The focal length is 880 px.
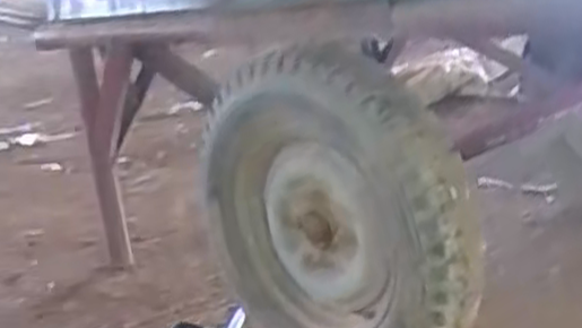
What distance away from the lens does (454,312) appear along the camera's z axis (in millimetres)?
1124

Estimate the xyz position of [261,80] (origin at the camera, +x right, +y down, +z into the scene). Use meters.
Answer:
(-0.041, -0.116, 1.243)

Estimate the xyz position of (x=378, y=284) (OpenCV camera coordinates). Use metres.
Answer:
(0.120, 0.166, 1.210)

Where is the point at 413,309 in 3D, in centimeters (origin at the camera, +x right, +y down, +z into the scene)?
(15.7, 18.7, 112.5)

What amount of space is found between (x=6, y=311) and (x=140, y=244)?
0.461 m

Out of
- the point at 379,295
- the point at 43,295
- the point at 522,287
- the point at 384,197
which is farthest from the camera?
the point at 43,295

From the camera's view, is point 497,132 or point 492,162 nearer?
point 497,132

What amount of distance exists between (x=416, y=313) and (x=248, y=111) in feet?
1.250

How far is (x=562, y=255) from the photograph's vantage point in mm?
1635

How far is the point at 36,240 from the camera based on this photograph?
2539 millimetres

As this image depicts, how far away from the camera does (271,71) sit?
1239mm

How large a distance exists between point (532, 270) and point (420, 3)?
0.711 meters

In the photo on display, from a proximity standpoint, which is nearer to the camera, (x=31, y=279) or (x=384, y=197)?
(x=384, y=197)

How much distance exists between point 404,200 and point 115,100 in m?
1.120

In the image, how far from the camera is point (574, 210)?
1.929m

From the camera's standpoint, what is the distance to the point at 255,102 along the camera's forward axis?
4.110 ft

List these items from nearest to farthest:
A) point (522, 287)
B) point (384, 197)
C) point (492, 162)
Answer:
point (384, 197), point (522, 287), point (492, 162)

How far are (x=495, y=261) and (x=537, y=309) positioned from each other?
0.271 metres

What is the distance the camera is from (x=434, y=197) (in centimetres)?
106.6

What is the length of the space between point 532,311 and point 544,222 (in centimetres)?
51.2

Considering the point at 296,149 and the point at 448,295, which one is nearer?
the point at 448,295

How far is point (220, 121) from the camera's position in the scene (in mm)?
1368

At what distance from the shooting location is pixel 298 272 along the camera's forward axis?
1.392 m
